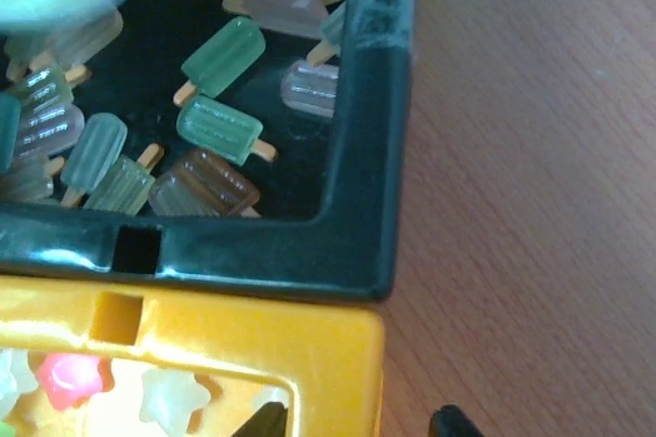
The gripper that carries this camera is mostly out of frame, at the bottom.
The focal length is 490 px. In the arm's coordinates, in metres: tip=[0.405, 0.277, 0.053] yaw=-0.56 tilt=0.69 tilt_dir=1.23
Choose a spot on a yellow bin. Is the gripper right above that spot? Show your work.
Yellow bin: pixel (240, 346)
Where the gripper would land: (365, 432)
Offset right in the picture: about -0.009 m
Offset up in the picture: about 0.014 m
Picture right, in the arm's axes = (cos(yaw), sin(yaw)) = (cos(-0.56), sin(-0.56)) = (0.847, -0.531)
Picture up, in the arm's axes = (-sin(yaw), cos(yaw)) = (0.531, 0.847)
Move = offset right * picture right + offset up * picture up = -0.009 * (0.847, -0.531) + 0.014 * (0.531, 0.847) = (0.000, 0.017) m
New position = tip + move = (0.405, 0.277) + (0.000, 0.017) = (0.405, 0.294) m
Length of the move = sqrt(0.000^2 + 0.017^2) = 0.017 m
Lined up (within 0.02 m)? 0.017 < 0.02, so yes
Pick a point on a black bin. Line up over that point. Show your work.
Black bin: pixel (322, 241)
Where the gripper would land: (365, 432)
Offset right in the picture: about 0.002 m
Offset up in the picture: about 0.027 m
Picture right, in the arm's axes = (cos(yaw), sin(yaw)) = (cos(-0.56), sin(-0.56)) = (0.847, -0.531)
Picture up, in the arm's axes = (-sin(yaw), cos(yaw)) = (0.531, 0.847)
Move = offset right * picture right + offset up * picture up = 0.002 * (0.847, -0.531) + 0.027 * (0.531, 0.847) = (0.016, 0.022) m
New position = tip + move = (0.405, 0.277) + (0.016, 0.022) = (0.421, 0.299) m
Length of the move = sqrt(0.016^2 + 0.022^2) = 0.027 m
Lined up before the move (within 0.02 m)? 0.027 >= 0.02, so no
